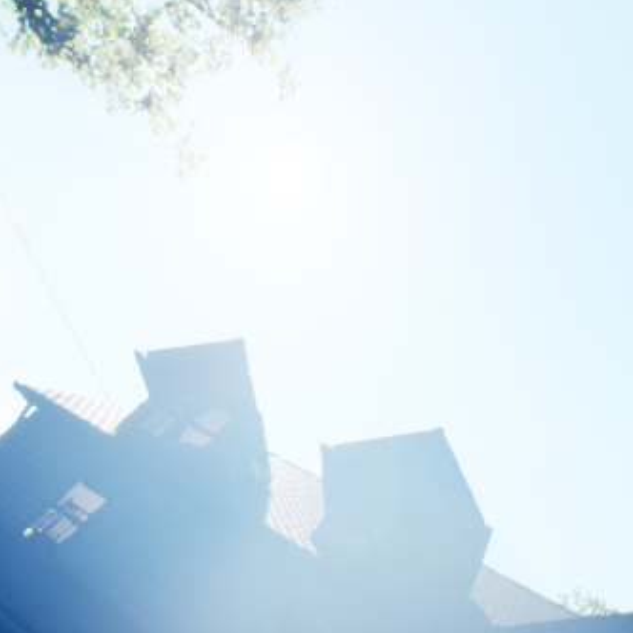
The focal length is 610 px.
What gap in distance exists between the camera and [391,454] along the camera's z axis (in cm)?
1151

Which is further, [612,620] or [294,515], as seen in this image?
[294,515]

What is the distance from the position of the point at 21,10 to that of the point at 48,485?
8.71 meters

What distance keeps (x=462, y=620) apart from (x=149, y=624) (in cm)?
522

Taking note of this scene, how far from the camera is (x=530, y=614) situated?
39.4ft

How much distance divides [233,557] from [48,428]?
17.0 feet

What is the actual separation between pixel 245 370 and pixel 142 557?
4.52 metres

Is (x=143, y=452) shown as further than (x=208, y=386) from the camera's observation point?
No

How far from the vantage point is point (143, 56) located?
14314mm

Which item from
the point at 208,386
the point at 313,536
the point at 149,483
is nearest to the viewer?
the point at 313,536

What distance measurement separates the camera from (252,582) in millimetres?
9776

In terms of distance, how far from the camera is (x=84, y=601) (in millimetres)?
9349

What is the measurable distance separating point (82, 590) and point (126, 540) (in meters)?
1.12

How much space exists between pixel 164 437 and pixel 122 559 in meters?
2.96

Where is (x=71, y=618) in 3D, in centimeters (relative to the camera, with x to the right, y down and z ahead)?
(-374, 465, 870)

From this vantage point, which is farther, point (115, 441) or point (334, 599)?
point (115, 441)

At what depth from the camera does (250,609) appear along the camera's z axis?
9.41 m

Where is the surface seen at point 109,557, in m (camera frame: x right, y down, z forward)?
(-3.66, 4.32, 10.26)

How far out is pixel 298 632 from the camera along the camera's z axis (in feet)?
39.8

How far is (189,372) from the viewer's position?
1412 centimetres

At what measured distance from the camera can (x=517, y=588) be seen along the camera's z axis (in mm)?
14131

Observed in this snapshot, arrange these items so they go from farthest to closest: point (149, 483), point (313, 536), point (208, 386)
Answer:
point (208, 386)
point (149, 483)
point (313, 536)

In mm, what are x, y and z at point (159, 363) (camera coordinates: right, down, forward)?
(-3488, 1188, 13657)
